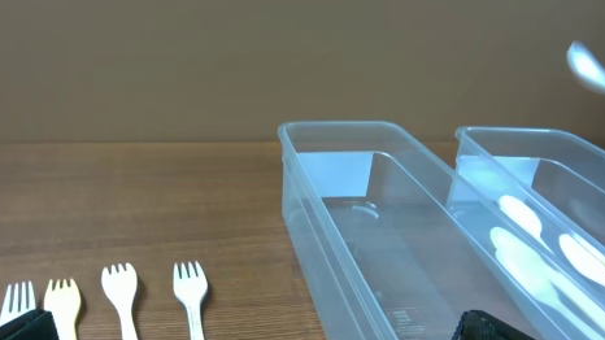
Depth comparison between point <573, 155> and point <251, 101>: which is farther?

point <251, 101>

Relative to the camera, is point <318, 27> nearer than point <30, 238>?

Nope

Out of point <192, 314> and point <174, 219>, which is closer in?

point <192, 314>

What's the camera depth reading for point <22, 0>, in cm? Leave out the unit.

48.3

